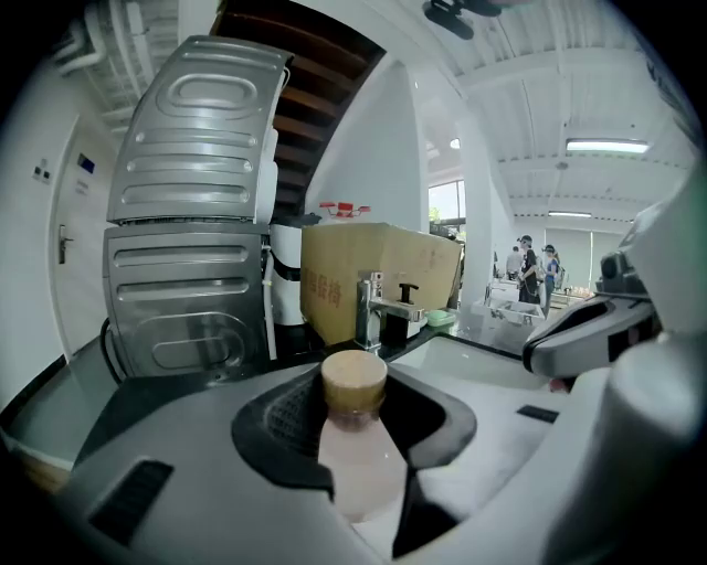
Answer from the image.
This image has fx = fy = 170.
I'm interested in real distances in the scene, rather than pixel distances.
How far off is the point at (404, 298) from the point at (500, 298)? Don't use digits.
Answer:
One hundred twenty-five centimetres
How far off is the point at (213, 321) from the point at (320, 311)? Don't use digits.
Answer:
Thirty-seven centimetres
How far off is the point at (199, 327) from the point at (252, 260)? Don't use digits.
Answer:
Twenty-six centimetres
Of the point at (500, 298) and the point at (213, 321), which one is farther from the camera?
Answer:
The point at (500, 298)
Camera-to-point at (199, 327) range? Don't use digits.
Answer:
Thirty-eight centimetres
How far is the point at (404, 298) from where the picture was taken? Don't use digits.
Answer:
Forty-two centimetres
